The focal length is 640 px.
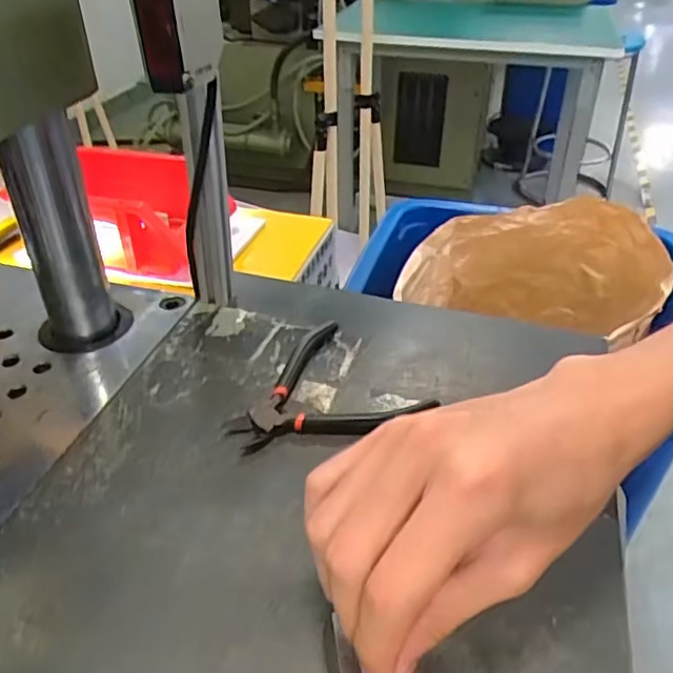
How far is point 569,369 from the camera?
11.11 inches

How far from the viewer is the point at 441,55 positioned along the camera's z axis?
181.7 centimetres

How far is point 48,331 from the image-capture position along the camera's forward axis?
449 millimetres

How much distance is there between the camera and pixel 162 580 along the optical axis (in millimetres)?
294

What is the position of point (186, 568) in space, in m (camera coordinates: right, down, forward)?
(-0.070, 0.108, 0.298)

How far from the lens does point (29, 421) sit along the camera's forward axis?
383mm

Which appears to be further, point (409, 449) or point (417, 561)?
point (409, 449)

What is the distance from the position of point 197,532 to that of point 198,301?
0.207 m

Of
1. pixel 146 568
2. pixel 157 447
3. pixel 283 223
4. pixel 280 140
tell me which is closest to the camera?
pixel 146 568

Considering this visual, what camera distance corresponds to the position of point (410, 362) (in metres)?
0.438

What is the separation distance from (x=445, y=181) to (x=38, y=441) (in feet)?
8.561

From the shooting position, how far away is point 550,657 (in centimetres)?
27.2

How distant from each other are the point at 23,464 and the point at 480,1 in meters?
2.405

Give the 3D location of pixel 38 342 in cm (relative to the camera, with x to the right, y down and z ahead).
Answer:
(-20.5, 0.4, 44.0)

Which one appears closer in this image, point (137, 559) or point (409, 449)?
point (409, 449)

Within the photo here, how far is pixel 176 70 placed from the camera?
1.040 feet

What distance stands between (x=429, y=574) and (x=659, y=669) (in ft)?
4.178

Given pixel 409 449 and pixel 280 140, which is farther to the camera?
pixel 280 140

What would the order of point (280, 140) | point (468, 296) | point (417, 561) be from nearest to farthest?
point (417, 561), point (468, 296), point (280, 140)

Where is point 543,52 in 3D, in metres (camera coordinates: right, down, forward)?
(0.548, -0.754, 1.697)

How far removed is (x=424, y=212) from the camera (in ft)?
3.413

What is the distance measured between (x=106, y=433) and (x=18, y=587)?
0.099 m

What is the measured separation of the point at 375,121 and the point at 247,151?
1.029 m
